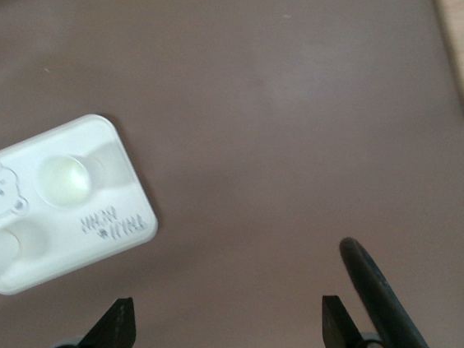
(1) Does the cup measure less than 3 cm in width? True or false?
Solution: false
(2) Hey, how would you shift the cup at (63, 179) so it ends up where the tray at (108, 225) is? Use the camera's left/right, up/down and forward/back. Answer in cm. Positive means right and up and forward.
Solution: (6.7, -7.8, 1.5)
